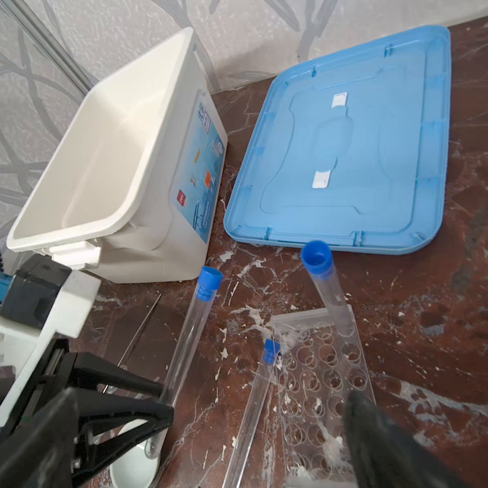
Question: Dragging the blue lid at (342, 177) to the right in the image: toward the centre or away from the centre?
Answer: away from the centre

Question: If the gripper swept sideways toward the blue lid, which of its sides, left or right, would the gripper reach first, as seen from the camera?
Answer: left

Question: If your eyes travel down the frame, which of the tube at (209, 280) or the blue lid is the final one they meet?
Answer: the tube

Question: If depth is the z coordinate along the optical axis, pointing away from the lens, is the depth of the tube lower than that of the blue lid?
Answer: yes

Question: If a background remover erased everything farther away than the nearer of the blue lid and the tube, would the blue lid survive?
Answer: no

